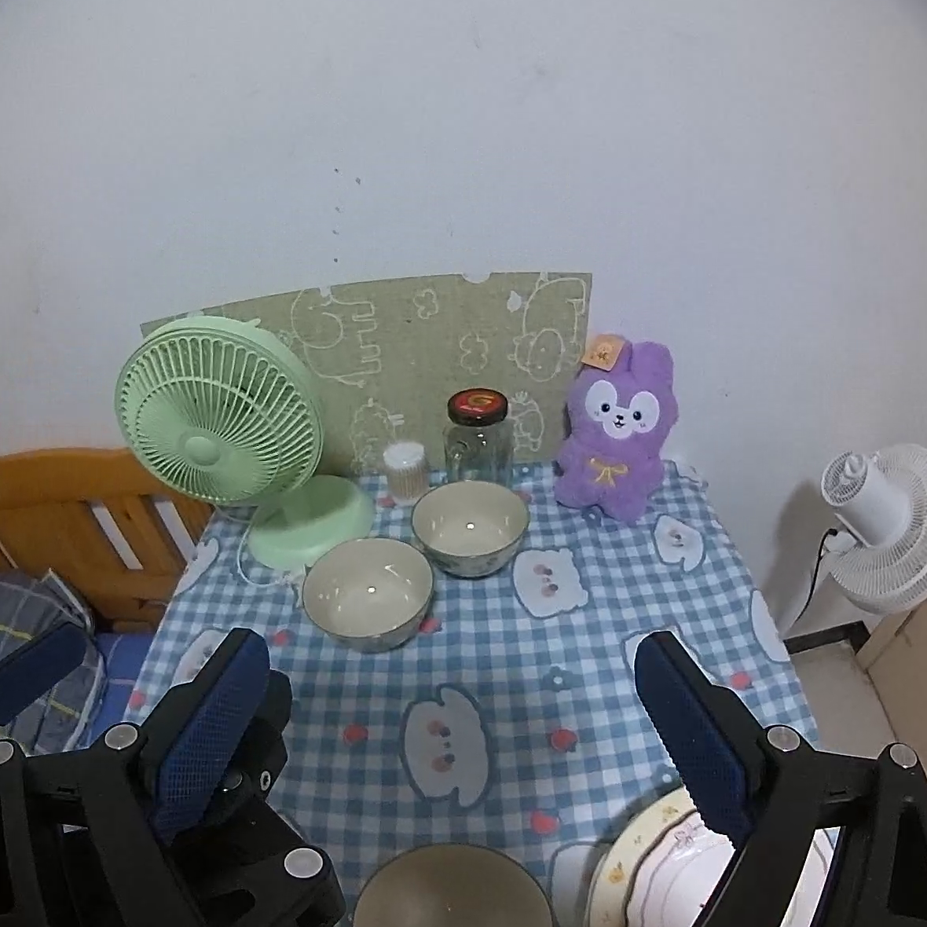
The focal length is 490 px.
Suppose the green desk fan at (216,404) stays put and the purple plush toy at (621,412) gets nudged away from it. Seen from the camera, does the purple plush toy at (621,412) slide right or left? Right.
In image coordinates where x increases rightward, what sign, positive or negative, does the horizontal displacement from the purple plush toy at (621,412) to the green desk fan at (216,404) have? Negative.
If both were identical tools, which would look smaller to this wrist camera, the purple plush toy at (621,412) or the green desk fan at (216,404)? The purple plush toy.
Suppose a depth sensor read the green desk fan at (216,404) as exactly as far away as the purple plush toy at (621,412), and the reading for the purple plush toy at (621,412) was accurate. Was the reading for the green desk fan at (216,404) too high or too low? Too high.
